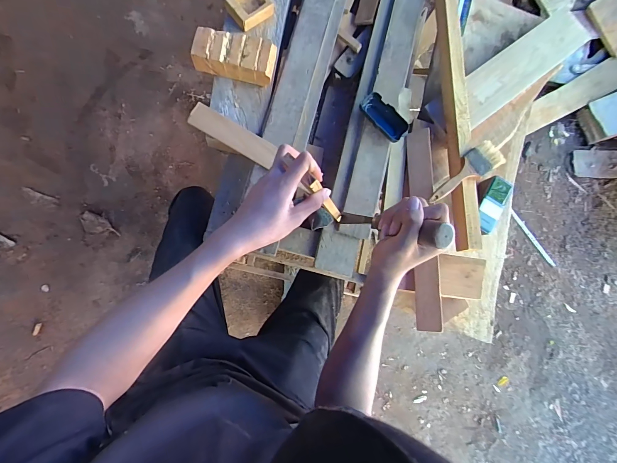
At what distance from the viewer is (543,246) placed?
52.28 inches

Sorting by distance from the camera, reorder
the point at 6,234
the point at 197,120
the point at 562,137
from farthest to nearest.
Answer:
the point at 562,137 > the point at 6,234 > the point at 197,120

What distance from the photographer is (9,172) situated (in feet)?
3.761

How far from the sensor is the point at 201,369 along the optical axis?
548 mm

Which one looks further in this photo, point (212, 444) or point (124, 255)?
point (124, 255)

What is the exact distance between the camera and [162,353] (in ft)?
1.793

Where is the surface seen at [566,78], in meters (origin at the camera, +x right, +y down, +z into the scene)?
(1.141, -0.676, 1.342)

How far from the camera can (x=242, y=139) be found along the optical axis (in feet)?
1.936

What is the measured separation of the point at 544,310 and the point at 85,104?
6.821 ft

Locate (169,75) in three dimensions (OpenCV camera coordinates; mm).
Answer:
(-586, -656, 1274)

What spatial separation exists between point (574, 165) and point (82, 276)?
6.975 ft

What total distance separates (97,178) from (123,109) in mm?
303

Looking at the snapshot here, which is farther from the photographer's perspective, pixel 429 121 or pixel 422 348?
pixel 422 348

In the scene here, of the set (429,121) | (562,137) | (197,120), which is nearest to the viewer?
(197,120)

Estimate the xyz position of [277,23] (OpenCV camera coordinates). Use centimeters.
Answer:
(-6.7, -44.3, 64.8)

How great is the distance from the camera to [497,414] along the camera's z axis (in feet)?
4.041

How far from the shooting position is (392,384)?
4.030 feet

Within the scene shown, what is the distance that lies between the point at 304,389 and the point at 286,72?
0.643 metres

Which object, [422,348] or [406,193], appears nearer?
[406,193]

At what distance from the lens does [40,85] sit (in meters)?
1.194

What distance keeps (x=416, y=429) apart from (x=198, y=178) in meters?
1.338

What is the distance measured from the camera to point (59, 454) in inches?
10.17

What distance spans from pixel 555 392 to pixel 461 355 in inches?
16.28
